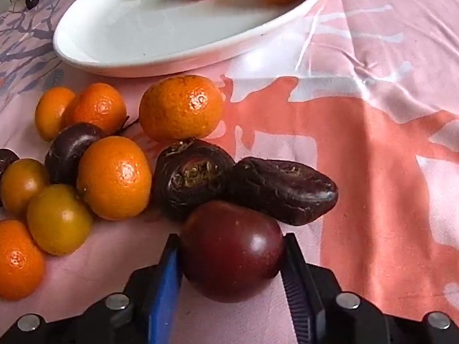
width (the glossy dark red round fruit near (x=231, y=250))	0.036 metres
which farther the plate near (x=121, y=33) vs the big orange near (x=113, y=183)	The plate
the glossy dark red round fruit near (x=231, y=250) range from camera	0.101 metres
